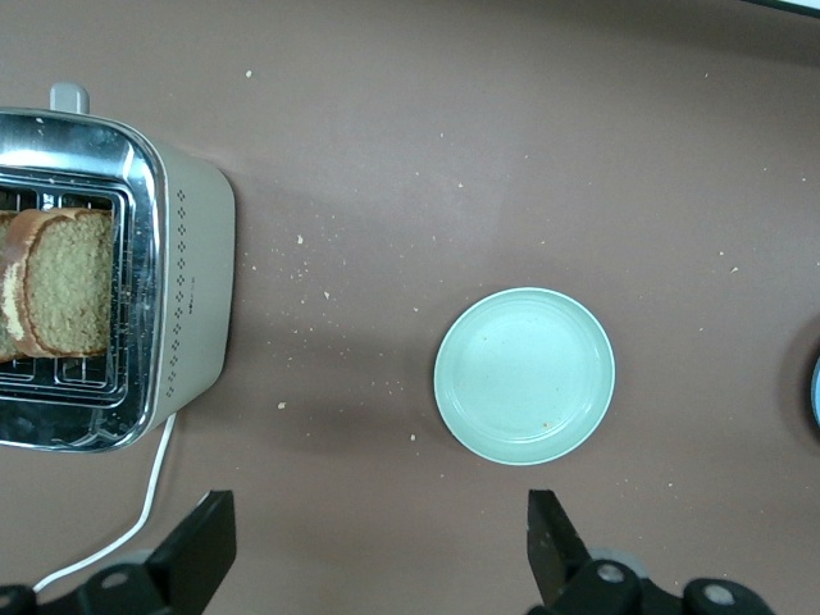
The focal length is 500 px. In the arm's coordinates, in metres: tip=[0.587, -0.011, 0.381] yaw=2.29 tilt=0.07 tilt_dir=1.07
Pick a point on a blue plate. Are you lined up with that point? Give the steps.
Blue plate: pixel (525, 364)
Where the gripper would land: (397, 317)
Offset right in the image ≈ 0.142 m
Offset up in the image ≈ -0.054 m
Image right, in the arm's axes = (cos(yaw), sin(yaw)) = (cos(2.29), sin(2.29)) = (-0.659, 0.752)
Image up, in the arm's axes = (-sin(yaw), cos(yaw)) = (-0.752, -0.659)
Move = offset right × image right + offset up × image up = 0.142 × (-0.659, 0.752) + (-0.054) × (-0.752, -0.659) = (-0.053, 0.142) m
New position = tip + move = (0.587, -0.011) + (-0.053, 0.142) = (0.534, 0.131) m
Length of the move = √((-0.053)² + 0.142²) = 0.152 m
Lined up (within 0.02 m)? 0.152 ≥ 0.02, so no
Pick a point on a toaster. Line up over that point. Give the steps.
Toaster: pixel (67, 156)
Where the gripper would land: (397, 317)
Offset right in the image ≈ -0.224 m
Offset up in the image ≈ 0.146 m
Image right, in the arm's axes = (cos(yaw), sin(yaw)) = (cos(2.29), sin(2.29)) = (-0.659, 0.752)
Image up, in the arm's axes = (-sin(yaw), cos(yaw)) = (-0.752, -0.659)
Move = offset right × image right + offset up × image up = -0.224 × (-0.659, 0.752) + 0.146 × (-0.752, -0.659) = (0.038, -0.265) m
New position = tip + move = (0.587, -0.011) + (0.038, -0.265) = (0.625, -0.276) m
Length of the move = √(0.038² + (-0.265)²) = 0.268 m
Lined up before moving (within 0.02 m)? 0.268 ≥ 0.02, so no
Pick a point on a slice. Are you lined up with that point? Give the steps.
Slice: pixel (58, 253)
Where the gripper would land: (397, 317)
Offset right in the image ≈ -0.223 m
Offset up in the image ≈ 0.081 m
Image right, in the arm's axes = (cos(yaw), sin(yaw)) = (cos(2.29), sin(2.29)) = (-0.659, 0.752)
Image up, in the arm's axes = (-sin(yaw), cos(yaw)) = (-0.752, -0.659)
Move = offset right × image right + offset up × image up = -0.223 × (-0.659, 0.752) + 0.081 × (-0.752, -0.659) = (0.086, -0.221) m
New position = tip + move = (0.587, -0.011) + (0.086, -0.221) = (0.673, -0.232) m
Length of the move = √(0.086² + (-0.221)²) = 0.237 m
Lined up (within 0.02 m)? 0.237 ≥ 0.02, so no
